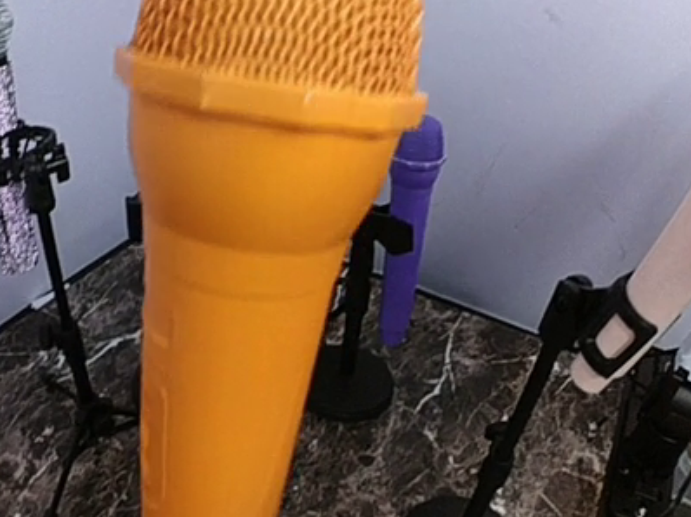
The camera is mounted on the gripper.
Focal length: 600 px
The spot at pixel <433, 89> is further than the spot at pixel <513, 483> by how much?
19.2 cm.
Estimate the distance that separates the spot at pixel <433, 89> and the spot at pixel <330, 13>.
71.8 cm.
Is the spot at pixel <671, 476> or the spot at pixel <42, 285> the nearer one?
The spot at pixel <671, 476>.
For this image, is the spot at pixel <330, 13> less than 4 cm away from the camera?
No.
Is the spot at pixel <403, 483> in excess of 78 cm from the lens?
No.
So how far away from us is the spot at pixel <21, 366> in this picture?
61.6 cm.
